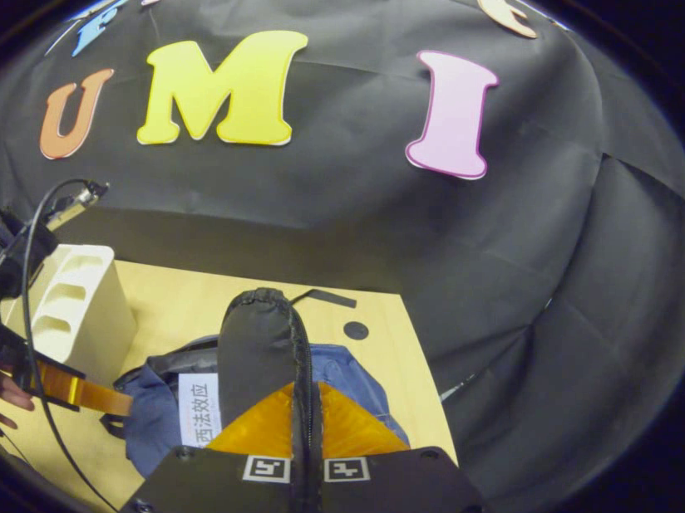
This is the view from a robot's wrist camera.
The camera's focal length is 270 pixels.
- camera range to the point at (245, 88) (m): 0.409
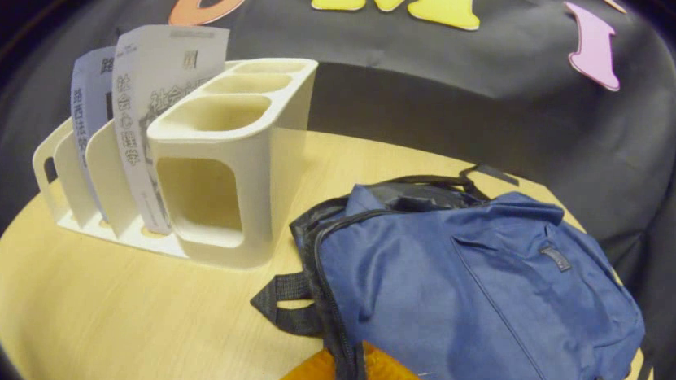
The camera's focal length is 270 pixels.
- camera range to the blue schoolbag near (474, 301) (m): 0.179
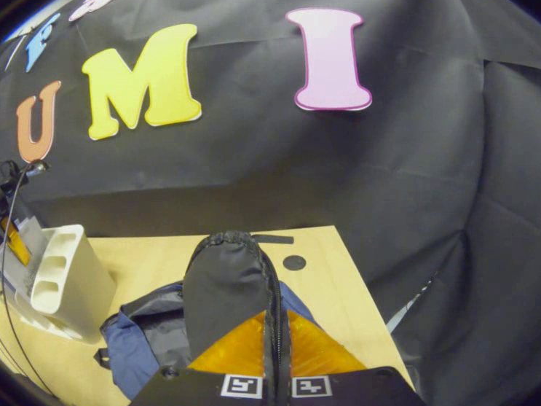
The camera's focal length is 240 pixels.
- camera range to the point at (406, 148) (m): 0.502
